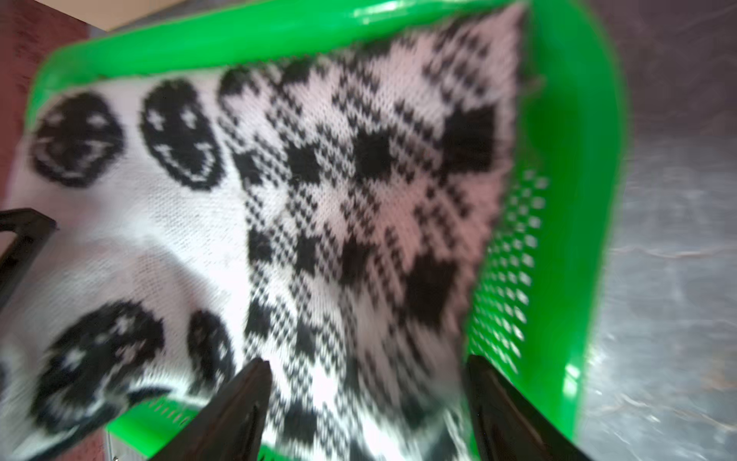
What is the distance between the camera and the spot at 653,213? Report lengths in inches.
The spot at 653,213 sits about 6.0 inches away.
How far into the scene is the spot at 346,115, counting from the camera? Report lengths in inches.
Maybe 4.5 inches.
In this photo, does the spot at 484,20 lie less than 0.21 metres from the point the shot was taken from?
Yes.
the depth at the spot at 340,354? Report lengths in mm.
Approximately 133 millimetres.
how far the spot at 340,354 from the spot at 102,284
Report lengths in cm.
approx 15.7 centimetres
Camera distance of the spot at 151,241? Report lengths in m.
Around 0.178 metres.
